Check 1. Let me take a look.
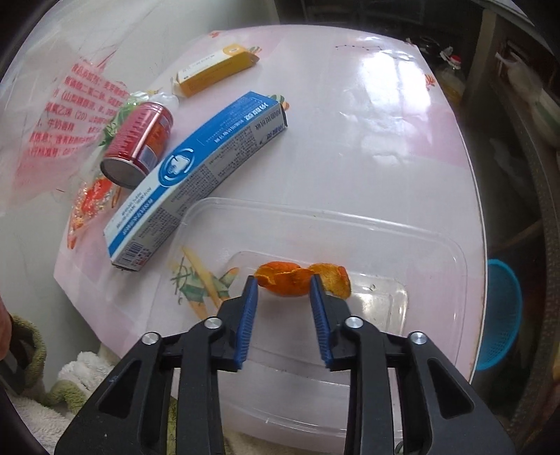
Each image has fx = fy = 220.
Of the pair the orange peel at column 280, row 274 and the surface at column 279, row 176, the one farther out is the surface at column 279, row 176.
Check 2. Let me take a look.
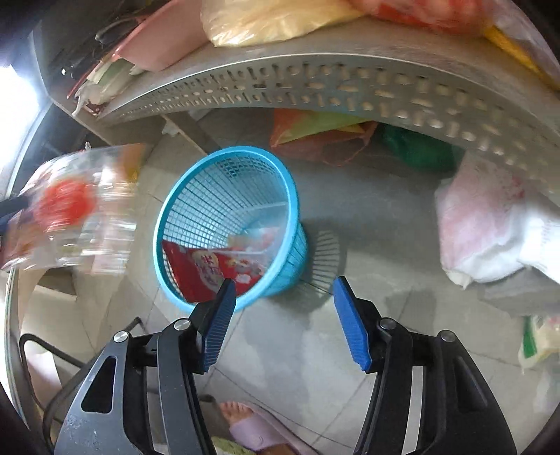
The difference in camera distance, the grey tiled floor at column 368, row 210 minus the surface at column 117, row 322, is -6.6 in.
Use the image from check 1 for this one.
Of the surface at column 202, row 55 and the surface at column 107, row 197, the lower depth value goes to the surface at column 107, row 197.
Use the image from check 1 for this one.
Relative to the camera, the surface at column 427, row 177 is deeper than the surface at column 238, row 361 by 2.6 in.
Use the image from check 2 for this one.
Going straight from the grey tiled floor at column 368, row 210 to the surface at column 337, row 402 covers 13.9 in.
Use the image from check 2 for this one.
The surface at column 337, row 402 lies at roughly 11.3 in from the camera.
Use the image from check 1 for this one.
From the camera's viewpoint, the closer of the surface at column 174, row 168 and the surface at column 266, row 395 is the surface at column 266, row 395.
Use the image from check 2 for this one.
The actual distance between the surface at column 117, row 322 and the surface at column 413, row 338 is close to 32.4 in.
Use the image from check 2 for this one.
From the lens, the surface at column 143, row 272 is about 20.5 in away.
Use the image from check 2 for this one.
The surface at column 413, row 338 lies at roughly 2.6 in from the camera.
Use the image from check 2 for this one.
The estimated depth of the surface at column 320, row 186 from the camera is 15.6 in.
